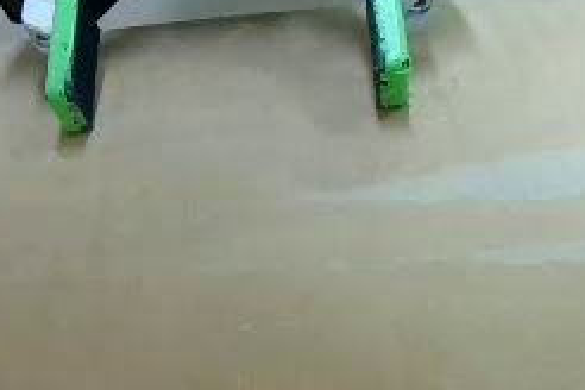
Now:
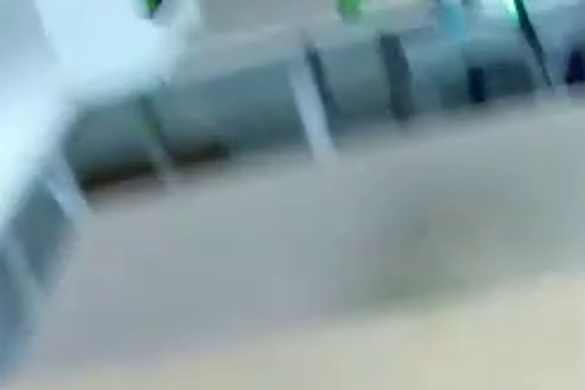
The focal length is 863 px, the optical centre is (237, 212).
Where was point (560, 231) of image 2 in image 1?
out of view
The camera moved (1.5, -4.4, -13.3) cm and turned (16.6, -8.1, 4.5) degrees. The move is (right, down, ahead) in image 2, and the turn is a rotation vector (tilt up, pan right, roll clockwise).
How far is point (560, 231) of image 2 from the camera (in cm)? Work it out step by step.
In image 1: out of view, so can't triangulate
Depth by eye ~ 62.6 cm
